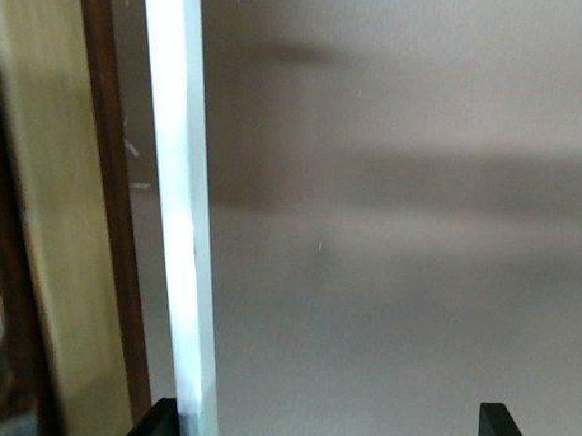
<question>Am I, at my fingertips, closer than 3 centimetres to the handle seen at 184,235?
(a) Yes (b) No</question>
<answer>(b) No</answer>
